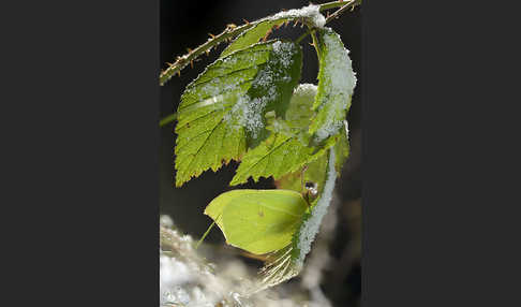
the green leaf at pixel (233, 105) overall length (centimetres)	6
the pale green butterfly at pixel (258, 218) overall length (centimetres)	3
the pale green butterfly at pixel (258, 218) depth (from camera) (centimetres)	31
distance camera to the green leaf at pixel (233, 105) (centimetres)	30
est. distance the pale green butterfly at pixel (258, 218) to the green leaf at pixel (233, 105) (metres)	0.04
